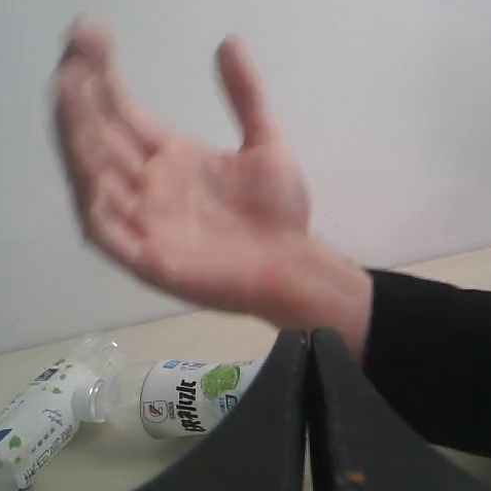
the bottle near [36, 424] distance from lens: 40 centimeters
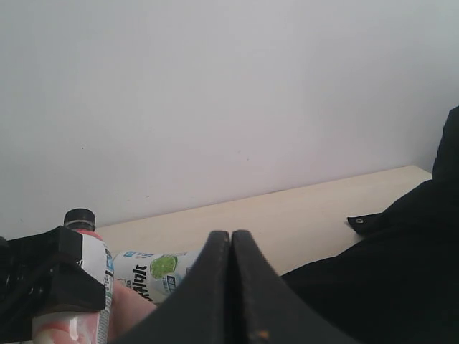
the bottle near [50, 332] distance from lens: 20 centimeters
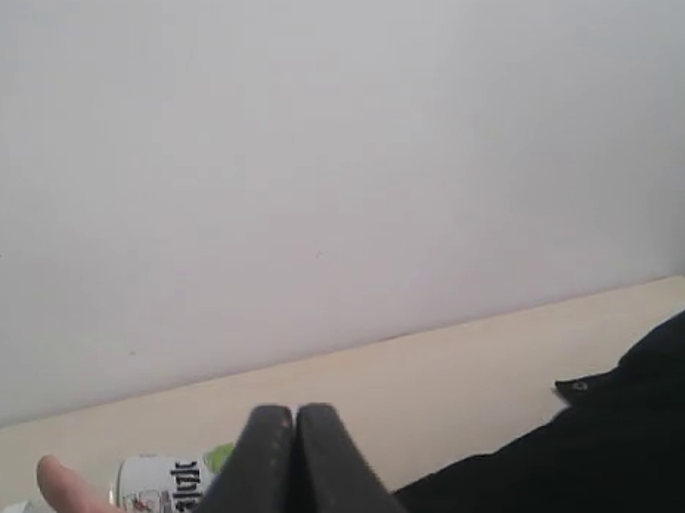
the bottle distance from lens: 43 centimeters
